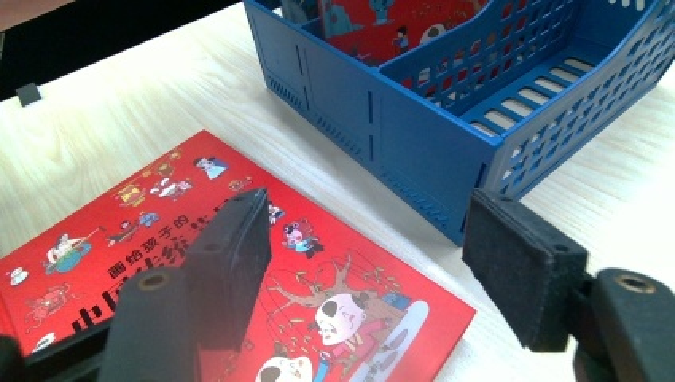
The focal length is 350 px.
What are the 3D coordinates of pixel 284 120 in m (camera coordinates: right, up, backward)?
(-0.049, 0.066, -0.323)

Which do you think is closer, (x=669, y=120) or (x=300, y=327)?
(x=300, y=327)

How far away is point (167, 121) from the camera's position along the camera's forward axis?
34.1cm

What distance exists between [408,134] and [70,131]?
0.345 meters

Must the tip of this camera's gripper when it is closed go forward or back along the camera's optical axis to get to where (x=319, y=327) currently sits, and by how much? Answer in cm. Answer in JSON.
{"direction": "forward", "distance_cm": 5.9}

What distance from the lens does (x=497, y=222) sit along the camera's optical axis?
84 millimetres

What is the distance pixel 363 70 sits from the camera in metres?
0.205

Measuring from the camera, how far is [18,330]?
191 millimetres

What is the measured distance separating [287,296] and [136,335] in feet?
0.446

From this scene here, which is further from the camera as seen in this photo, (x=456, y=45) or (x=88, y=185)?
(x=88, y=185)

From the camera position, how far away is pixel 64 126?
1.163 feet

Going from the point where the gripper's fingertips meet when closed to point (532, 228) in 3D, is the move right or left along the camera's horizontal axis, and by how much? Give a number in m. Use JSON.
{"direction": "right", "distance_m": 0.034}

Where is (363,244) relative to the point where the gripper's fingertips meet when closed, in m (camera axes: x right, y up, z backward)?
(0.007, -0.025, -0.088)

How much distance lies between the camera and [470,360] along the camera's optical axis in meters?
0.179

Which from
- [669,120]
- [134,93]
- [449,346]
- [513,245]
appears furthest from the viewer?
[134,93]

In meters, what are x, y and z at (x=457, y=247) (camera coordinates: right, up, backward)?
(0.077, -0.036, -0.221)

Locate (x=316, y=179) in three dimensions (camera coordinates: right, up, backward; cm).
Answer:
(-1.6, 0.9, -27.1)

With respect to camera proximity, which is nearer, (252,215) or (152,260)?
(252,215)

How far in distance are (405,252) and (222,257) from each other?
169 mm

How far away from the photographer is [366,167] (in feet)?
0.881

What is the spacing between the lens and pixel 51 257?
222 mm

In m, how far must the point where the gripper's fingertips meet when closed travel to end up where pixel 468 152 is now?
0.086

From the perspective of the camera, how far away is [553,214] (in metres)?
0.230

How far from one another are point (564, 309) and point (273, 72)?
0.978 feet

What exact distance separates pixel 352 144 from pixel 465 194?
0.342 feet

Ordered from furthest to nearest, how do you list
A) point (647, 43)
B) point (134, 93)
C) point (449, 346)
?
point (134, 93)
point (647, 43)
point (449, 346)

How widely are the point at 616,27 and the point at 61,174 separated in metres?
0.518
